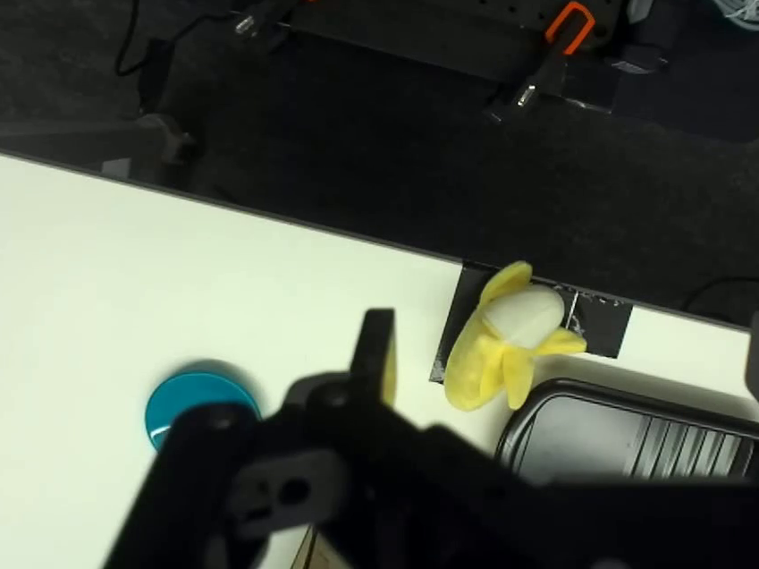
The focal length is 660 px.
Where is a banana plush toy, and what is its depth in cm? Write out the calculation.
Location: (513, 333)
Edge pixels: (445, 393), (559, 296)
Size in pixels = sqrt((559 - 445)^2 + (393 - 296)^2) = 150 px
Actual size: about 11.7 cm
Depth = focal length * actual size / size in pixels = 660 * 11.7 / 150 = 51.5 cm
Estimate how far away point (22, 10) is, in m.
1.27
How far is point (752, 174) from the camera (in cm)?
131.3
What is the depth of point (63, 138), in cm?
93.5
